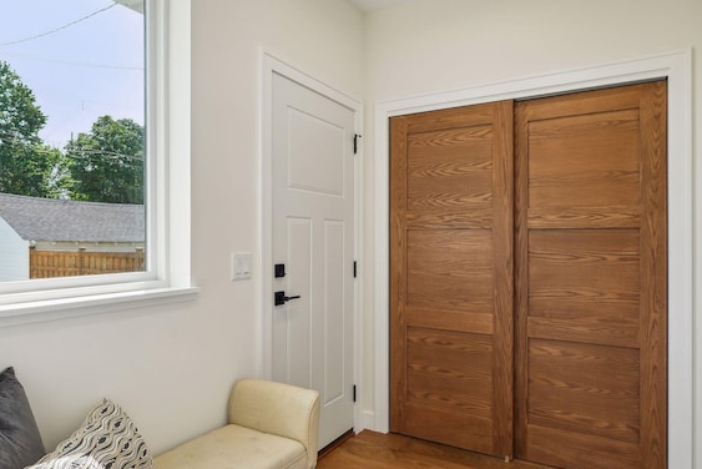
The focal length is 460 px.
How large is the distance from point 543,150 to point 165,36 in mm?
1968

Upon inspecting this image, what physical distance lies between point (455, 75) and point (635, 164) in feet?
3.58

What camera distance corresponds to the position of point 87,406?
152 centimetres

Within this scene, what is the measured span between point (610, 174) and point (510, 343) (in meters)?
1.05

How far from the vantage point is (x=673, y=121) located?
222cm

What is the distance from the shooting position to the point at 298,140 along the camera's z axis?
2.48 meters

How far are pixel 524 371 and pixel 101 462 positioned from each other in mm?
2153

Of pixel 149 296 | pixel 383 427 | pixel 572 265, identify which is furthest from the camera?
pixel 383 427

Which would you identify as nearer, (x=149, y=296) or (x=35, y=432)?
(x=35, y=432)

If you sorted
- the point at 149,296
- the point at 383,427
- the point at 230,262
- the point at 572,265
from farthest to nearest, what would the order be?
the point at 383,427 > the point at 572,265 > the point at 230,262 > the point at 149,296

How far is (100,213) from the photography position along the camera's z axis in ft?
5.69

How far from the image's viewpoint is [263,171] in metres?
2.23

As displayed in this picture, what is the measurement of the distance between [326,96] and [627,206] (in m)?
1.72

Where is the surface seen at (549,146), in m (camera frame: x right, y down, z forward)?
(1.09, -0.48, 2.55)

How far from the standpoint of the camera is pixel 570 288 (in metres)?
2.48

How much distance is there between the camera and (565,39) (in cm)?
247

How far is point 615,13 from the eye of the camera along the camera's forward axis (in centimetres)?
236

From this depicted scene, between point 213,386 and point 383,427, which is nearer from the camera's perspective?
point 213,386

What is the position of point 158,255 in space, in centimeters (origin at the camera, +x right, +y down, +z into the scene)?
(-80, 9, 192)

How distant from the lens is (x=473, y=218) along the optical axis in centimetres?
270

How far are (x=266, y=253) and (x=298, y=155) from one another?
58 centimetres

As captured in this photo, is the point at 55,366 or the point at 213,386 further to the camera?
the point at 213,386

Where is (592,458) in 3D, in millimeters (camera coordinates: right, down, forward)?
(1276, 1181, 2402)
